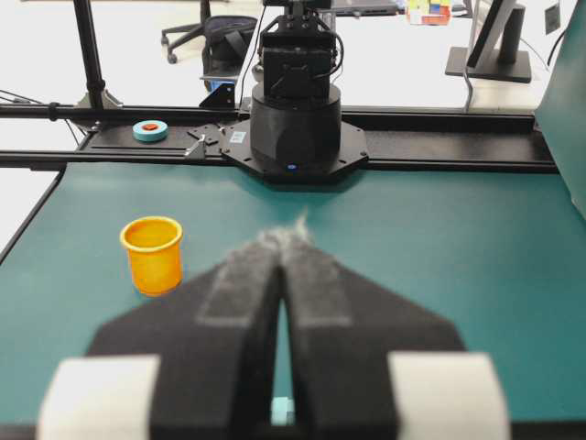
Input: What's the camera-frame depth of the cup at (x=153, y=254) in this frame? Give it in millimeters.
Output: 529
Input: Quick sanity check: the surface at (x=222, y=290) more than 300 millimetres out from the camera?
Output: no
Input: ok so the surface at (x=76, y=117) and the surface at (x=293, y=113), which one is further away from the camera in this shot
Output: surface at (x=76, y=117)
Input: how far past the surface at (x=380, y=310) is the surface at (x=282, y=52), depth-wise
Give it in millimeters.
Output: 558
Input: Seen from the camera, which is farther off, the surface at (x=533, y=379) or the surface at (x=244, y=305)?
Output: surface at (x=533, y=379)
